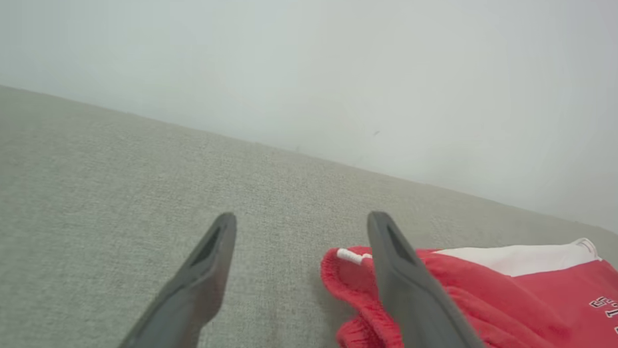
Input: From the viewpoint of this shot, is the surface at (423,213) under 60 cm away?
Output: yes
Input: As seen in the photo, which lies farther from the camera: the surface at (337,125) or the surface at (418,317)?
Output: the surface at (337,125)
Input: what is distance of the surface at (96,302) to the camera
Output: approximately 15.3 cm
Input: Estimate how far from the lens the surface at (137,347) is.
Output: approximately 5.8 cm
